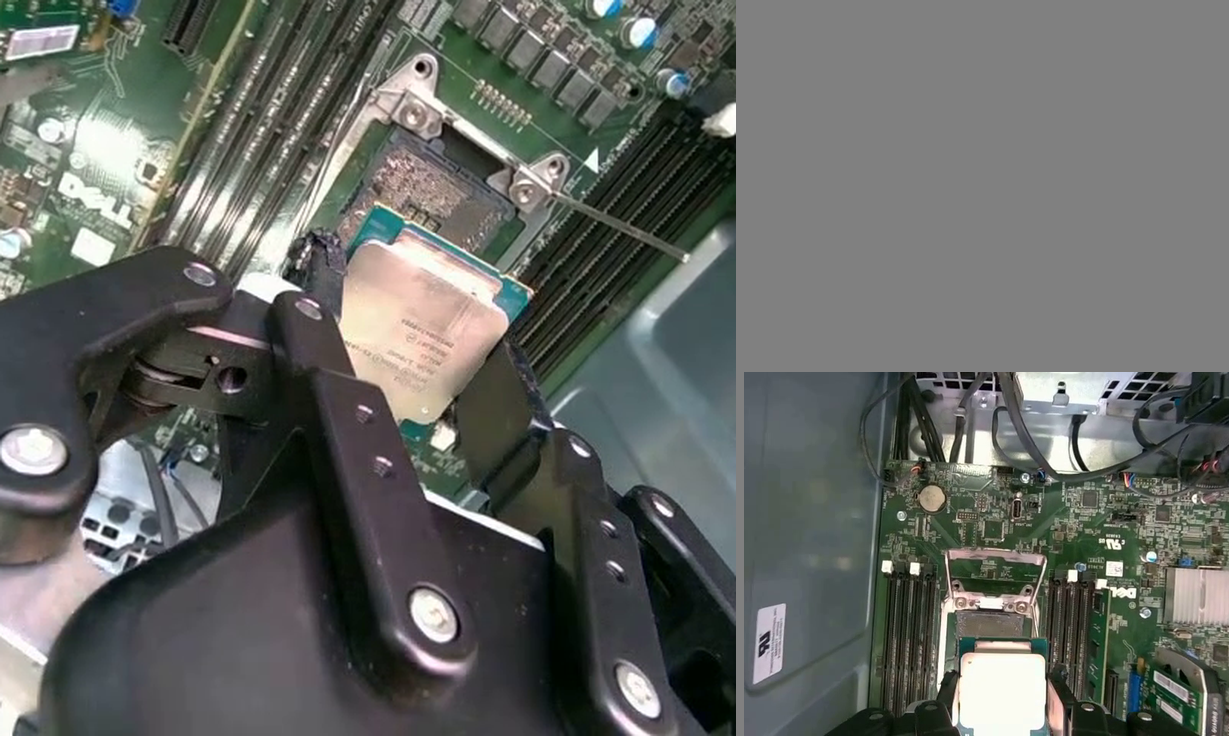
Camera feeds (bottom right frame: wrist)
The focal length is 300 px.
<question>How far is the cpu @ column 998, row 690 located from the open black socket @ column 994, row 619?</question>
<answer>approx. 8.3cm</answer>
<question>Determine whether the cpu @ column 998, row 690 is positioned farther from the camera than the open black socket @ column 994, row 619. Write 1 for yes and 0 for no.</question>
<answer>0</answer>
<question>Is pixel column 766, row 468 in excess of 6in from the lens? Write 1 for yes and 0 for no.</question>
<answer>0</answer>
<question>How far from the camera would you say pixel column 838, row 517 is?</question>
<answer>approx. 17.5cm</answer>
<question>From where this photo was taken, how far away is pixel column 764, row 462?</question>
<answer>approx. 11.3cm</answer>
